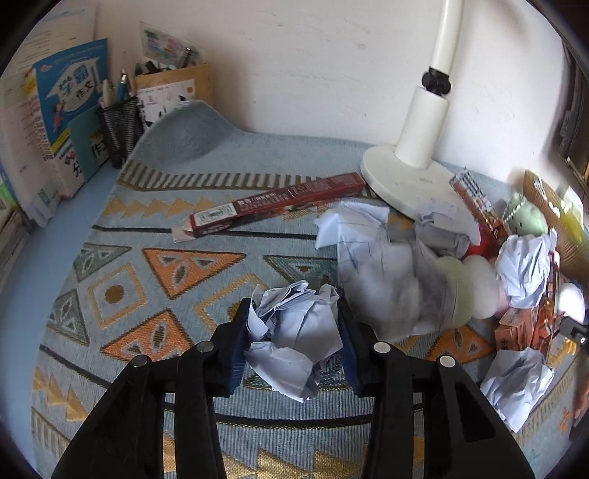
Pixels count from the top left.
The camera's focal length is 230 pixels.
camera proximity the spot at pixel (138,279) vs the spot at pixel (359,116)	the spot at pixel (138,279)
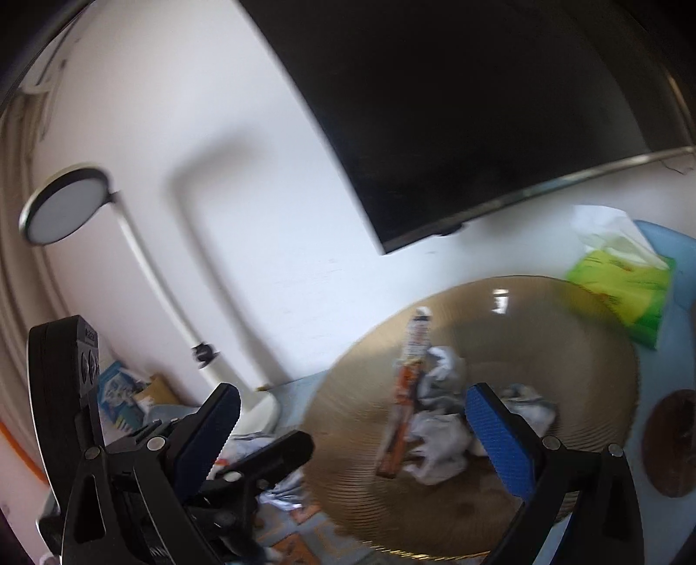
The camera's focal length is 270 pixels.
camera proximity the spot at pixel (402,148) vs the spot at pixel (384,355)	the spot at pixel (402,148)
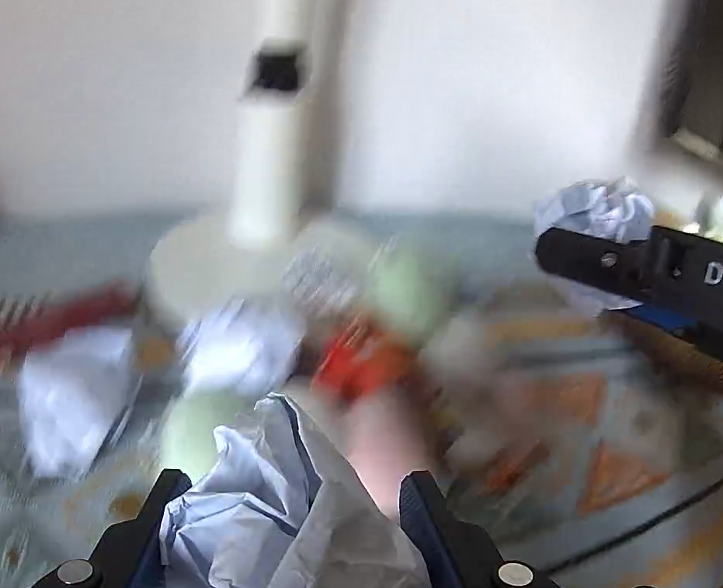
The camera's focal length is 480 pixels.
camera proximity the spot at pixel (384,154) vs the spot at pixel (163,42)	the spot at pixel (163,42)
